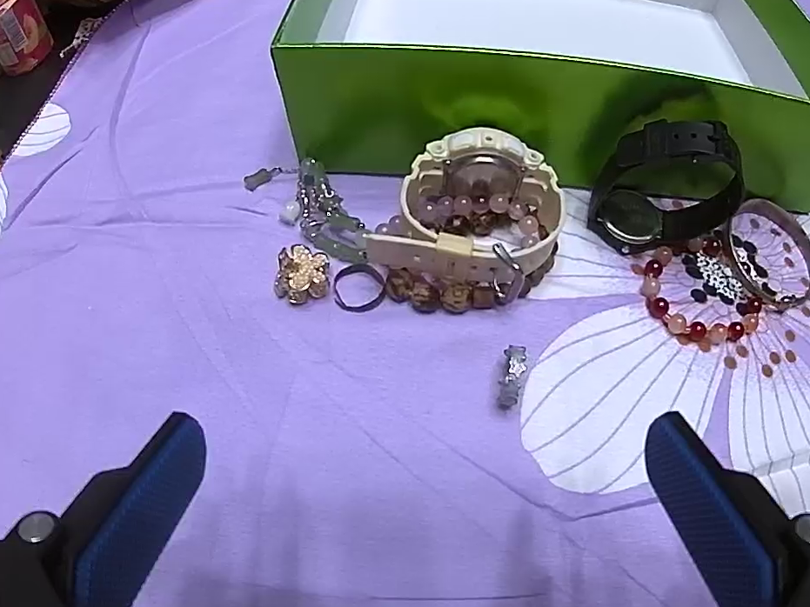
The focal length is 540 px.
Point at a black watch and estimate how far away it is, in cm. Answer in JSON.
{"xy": [667, 190], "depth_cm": 23.8}
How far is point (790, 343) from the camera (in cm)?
20.0
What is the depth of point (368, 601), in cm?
15.2
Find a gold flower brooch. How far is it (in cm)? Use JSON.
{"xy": [302, 273], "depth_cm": 20.6}
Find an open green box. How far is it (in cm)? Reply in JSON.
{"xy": [563, 103], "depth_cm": 20.1}
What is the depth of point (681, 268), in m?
0.222
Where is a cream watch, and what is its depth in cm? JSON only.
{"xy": [480, 208], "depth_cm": 22.3}
